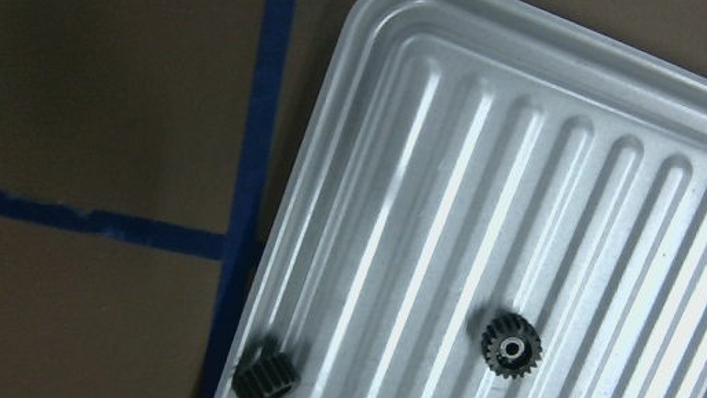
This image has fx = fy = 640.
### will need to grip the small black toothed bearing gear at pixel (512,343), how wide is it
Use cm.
2.0 centimetres

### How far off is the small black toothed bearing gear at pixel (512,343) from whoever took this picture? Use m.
0.237 metres

